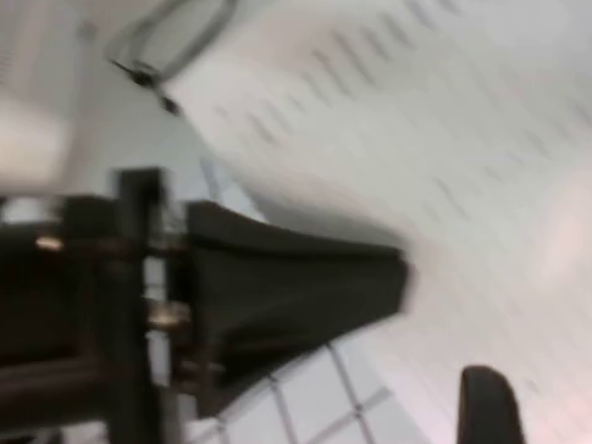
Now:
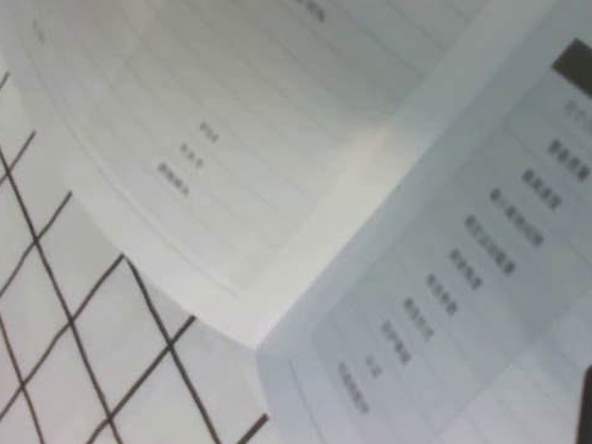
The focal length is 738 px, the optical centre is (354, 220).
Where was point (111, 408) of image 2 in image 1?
out of view
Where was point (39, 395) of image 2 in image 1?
out of view
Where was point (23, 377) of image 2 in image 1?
out of view
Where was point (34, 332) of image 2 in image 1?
out of view
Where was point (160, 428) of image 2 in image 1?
out of view
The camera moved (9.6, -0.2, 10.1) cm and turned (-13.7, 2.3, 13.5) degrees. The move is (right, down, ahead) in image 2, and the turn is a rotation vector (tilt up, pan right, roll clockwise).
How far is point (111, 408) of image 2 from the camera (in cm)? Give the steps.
In image 1: out of view, so can't triangulate
Estimated depth ≈ 28.9 cm
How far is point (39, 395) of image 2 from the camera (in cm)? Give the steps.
In image 1: out of view, so can't triangulate
Estimated depth ≈ 31.9 cm
